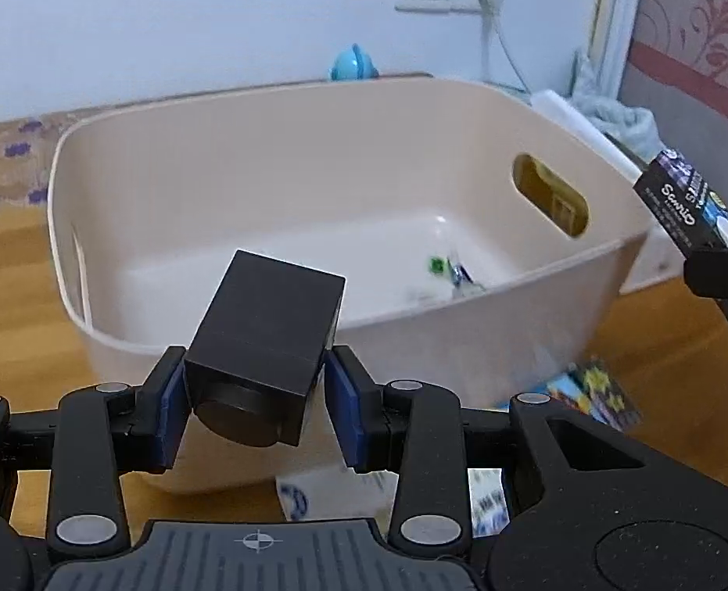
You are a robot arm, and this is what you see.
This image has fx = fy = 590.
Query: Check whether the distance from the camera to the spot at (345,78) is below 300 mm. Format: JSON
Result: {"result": false}
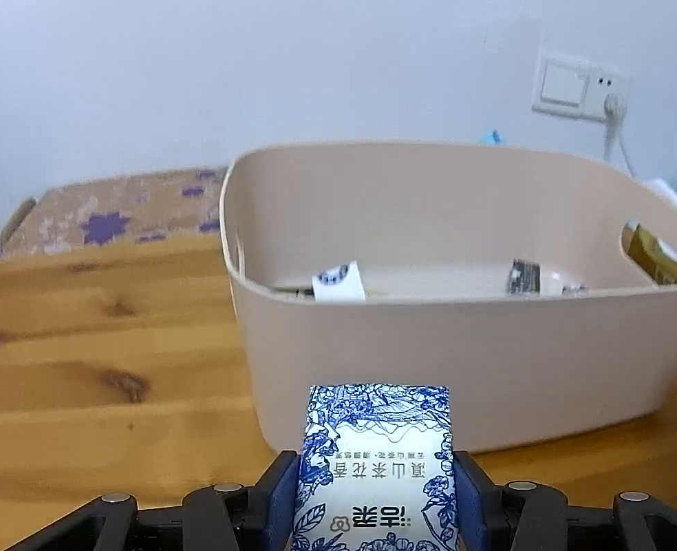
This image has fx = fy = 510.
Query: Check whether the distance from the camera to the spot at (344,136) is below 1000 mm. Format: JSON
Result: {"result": true}
